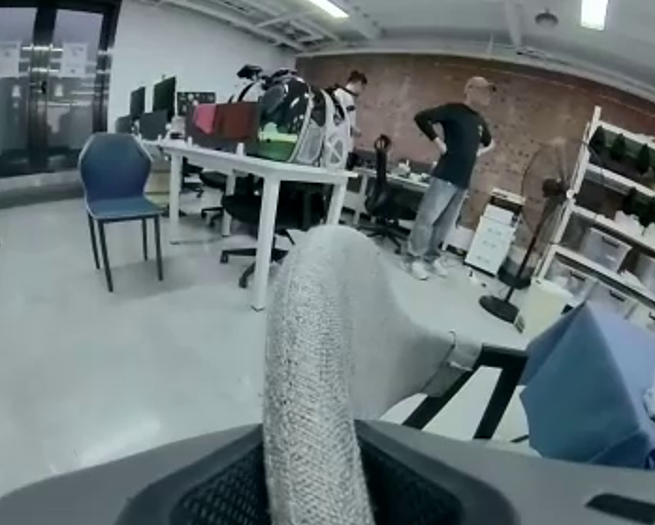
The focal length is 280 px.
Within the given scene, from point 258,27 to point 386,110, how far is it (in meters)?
2.316

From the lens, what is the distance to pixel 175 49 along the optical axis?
10.597 ft

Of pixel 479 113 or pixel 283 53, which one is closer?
pixel 479 113

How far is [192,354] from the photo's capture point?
3.546 ft

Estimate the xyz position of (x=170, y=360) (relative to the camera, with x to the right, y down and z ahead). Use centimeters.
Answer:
(-63.9, 39.4, 101.9)

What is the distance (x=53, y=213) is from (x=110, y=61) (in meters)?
2.164

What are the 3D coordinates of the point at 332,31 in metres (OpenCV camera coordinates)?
(0.113, -3.562, 3.762)

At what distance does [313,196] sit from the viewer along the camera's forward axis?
1640 millimetres

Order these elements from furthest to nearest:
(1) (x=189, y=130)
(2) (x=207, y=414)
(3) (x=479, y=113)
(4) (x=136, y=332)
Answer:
(3) (x=479, y=113)
(1) (x=189, y=130)
(4) (x=136, y=332)
(2) (x=207, y=414)

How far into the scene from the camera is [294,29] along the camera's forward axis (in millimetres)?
3845

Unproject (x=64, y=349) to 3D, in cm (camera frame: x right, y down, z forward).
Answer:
(-109.7, 34.6, 88.5)

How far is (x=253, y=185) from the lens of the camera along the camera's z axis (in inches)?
81.25

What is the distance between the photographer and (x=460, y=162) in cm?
216.8

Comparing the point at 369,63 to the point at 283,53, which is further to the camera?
the point at 283,53

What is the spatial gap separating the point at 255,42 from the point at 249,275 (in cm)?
441.1

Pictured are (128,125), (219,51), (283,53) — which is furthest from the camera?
(283,53)

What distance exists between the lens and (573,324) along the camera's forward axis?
654mm

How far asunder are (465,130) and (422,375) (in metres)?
2.312

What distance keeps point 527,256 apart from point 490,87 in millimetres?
1378

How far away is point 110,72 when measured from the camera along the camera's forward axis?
108.84 inches

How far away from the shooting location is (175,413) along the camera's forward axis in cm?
81.3

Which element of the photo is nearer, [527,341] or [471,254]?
[527,341]

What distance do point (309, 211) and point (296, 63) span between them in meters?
4.574
